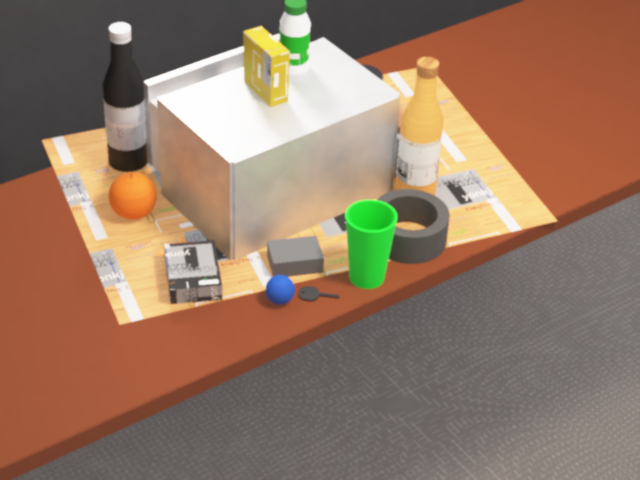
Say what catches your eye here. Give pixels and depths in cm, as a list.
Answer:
- bottle (421, 132): 198.0 cm
- ball (280, 289): 186.6 cm

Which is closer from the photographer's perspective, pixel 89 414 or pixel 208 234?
pixel 89 414

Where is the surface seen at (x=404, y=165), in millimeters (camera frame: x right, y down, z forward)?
(122, -107, 2028)

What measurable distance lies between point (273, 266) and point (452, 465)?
1.11 meters

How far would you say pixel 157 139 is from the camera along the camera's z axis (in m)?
2.05

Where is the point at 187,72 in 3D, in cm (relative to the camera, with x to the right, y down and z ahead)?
(-19.2, -24.3, 204.2)

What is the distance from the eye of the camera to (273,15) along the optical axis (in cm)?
258.7

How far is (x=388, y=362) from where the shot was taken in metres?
3.11

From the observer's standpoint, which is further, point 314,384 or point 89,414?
point 314,384

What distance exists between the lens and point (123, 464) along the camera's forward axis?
285.6 cm

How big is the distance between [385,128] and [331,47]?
0.541ft

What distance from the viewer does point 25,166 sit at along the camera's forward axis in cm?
244.2

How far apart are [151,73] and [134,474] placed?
84.4cm

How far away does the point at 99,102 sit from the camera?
2.46 metres

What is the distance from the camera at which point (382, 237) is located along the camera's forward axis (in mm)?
1857

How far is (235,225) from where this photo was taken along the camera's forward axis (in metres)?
1.92

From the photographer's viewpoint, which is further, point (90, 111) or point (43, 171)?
point (90, 111)

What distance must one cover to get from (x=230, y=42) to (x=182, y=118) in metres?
0.67
